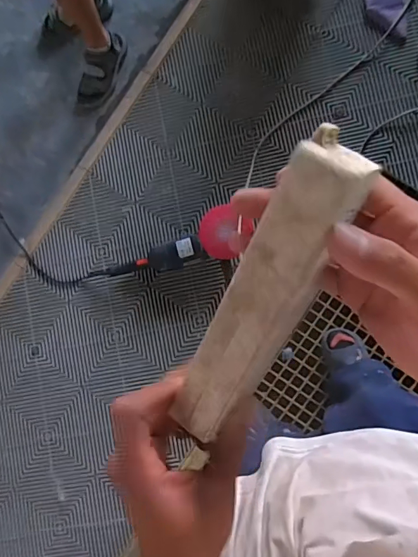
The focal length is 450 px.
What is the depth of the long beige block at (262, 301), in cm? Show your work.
Endpoints: (345, 146), (196, 437)
Real size ≈ 17.8 cm
Apparent size = sqrt((345 - 196)^2 + (437 - 146)^2) = 327 px
Depth = focal length * real size / apparent size = 450 * 17.8 / 327 = 24.5 cm
